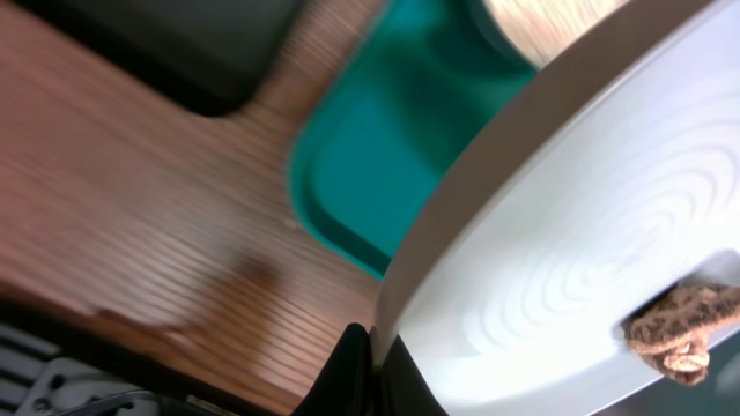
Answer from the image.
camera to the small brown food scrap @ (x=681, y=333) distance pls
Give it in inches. 6.0 inches.
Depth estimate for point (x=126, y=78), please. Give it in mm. 200 millimeters.
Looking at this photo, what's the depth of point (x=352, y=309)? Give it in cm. 26.0 centimeters.
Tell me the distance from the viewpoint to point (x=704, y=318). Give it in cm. 14.8 centimeters.
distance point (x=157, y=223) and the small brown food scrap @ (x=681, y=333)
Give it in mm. 268 millimeters.
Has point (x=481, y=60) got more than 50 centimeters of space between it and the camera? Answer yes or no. No.
